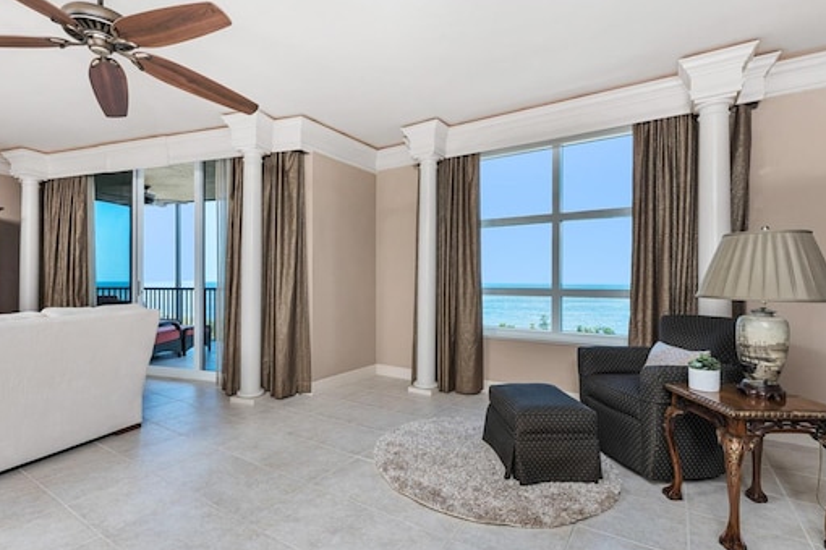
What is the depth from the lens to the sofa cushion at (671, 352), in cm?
258.2
